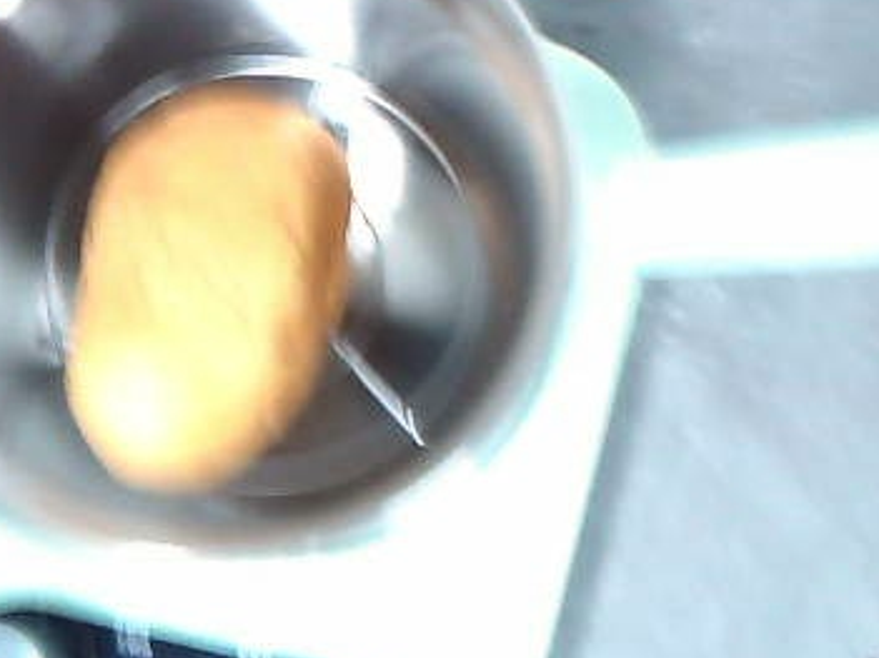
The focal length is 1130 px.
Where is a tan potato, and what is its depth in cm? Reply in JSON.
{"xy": [214, 286], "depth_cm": 23.2}
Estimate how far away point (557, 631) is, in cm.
36.9
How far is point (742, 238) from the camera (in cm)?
27.5
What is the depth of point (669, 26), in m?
0.385
